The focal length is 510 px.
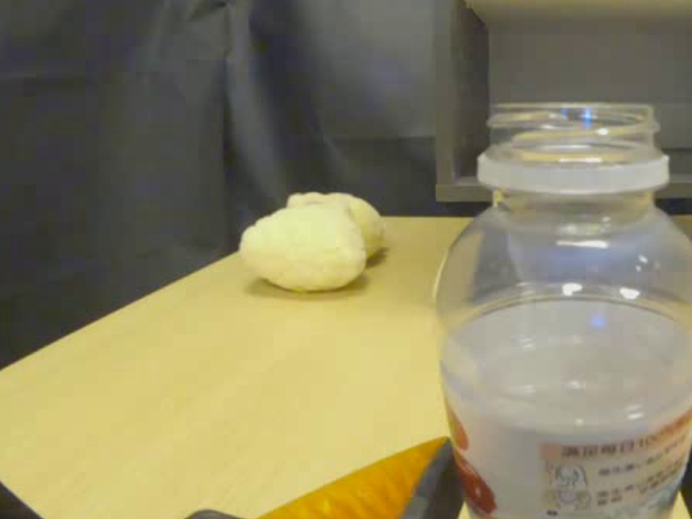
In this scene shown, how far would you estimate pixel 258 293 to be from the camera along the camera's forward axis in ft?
2.01

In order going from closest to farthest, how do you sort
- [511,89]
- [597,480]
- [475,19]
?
[597,480] → [475,19] → [511,89]

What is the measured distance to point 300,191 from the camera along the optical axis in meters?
1.14

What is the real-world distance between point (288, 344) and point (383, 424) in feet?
0.54

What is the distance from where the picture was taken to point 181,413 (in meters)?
0.36

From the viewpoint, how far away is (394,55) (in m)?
0.98

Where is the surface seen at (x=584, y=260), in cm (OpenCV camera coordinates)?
(4.7, 0.1, 9.1)

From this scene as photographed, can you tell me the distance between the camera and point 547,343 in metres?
0.09

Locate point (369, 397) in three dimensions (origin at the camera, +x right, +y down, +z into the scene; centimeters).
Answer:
(1.0, 11.6, 36.5)

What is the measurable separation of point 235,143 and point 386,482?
1.14 metres

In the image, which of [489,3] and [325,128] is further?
[325,128]

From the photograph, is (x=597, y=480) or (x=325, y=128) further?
(x=325, y=128)

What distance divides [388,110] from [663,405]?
1005 mm

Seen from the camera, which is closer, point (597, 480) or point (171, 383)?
point (597, 480)

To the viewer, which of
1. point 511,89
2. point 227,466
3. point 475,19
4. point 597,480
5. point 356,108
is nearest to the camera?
point 597,480

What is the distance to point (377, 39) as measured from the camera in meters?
0.99

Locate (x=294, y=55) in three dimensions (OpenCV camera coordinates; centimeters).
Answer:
(-15.0, -50.9, 107.0)

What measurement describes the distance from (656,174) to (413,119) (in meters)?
0.96

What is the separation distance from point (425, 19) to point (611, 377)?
3.443ft

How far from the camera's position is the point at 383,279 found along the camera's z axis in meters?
0.61

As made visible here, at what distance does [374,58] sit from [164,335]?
2.606 ft

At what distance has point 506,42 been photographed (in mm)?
586

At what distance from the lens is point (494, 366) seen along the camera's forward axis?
0.10 metres
